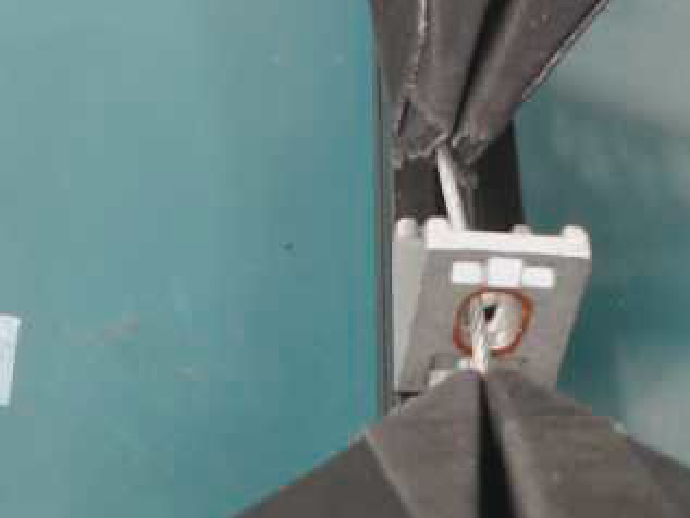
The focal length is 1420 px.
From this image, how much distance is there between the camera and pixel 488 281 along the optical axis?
16.3 cm

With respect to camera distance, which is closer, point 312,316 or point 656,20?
point 312,316

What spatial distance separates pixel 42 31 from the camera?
0.28 metres

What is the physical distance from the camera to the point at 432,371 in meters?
0.18

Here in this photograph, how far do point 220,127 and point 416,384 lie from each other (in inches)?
3.71

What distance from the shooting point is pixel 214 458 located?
21.3cm

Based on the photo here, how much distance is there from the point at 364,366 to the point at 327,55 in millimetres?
78

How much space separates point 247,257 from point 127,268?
0.066 feet

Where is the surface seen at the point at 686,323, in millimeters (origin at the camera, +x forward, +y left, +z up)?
(242, -59, -11)

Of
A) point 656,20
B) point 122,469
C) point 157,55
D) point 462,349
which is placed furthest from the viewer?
point 656,20

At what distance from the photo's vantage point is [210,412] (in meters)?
0.22

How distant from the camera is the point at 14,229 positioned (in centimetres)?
24.1

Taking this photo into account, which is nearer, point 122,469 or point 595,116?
point 122,469

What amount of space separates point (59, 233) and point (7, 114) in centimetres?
3.1

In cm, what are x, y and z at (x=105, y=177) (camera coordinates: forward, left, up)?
(25.2, 4.2, 1.4)

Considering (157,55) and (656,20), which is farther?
(656,20)

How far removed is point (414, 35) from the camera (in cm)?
16.6

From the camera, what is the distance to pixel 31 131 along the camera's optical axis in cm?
25.8

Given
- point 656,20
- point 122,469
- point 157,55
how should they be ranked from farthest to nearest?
point 656,20
point 157,55
point 122,469

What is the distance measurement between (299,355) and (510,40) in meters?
0.08

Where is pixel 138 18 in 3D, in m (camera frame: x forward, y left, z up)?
(0.282, 0.040, 0.046)

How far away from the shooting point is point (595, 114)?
10.95 inches
